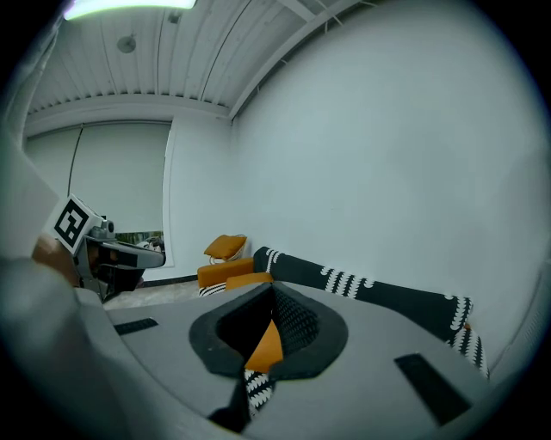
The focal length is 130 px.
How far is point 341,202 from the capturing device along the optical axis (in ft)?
2.303

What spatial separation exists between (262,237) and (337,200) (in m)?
0.892

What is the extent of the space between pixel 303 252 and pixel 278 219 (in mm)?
372

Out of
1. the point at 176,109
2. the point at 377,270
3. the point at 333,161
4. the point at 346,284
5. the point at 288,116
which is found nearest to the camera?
the point at 377,270

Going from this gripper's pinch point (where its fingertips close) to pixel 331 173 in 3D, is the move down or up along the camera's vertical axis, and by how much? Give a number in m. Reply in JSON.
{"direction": "up", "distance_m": 0.314}

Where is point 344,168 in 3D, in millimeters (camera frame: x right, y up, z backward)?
(413, 268, -674)

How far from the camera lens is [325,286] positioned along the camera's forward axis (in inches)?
27.03

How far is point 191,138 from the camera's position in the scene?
165.1 centimetres

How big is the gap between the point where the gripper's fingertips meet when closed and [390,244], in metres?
0.683

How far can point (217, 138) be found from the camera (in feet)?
6.221

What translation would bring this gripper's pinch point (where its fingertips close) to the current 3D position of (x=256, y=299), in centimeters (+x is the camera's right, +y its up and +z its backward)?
(-0.4, -0.4, 2.7)

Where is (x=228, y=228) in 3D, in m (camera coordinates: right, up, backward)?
(-0.706, -0.203, -2.021)

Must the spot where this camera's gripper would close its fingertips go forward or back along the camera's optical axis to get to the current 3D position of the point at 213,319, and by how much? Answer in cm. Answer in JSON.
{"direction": "back", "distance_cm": 5.8}

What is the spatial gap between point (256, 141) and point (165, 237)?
1.745 m

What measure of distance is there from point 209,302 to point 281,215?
1.078 meters

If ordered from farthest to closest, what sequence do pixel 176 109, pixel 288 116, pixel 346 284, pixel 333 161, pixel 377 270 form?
pixel 176 109 → pixel 288 116 → pixel 333 161 → pixel 346 284 → pixel 377 270

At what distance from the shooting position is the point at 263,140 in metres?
1.344

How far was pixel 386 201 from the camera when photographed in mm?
507

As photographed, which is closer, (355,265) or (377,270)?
(377,270)

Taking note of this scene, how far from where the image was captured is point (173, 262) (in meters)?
1.522

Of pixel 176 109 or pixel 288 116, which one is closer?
pixel 288 116

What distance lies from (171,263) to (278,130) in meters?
2.139

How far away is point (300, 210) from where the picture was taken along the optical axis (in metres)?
0.961

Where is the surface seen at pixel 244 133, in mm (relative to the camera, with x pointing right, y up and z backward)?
(-431, 1229, -1753)

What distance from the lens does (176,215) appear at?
1.579 metres

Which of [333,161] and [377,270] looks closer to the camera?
[377,270]

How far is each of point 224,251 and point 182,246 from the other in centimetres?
81.7
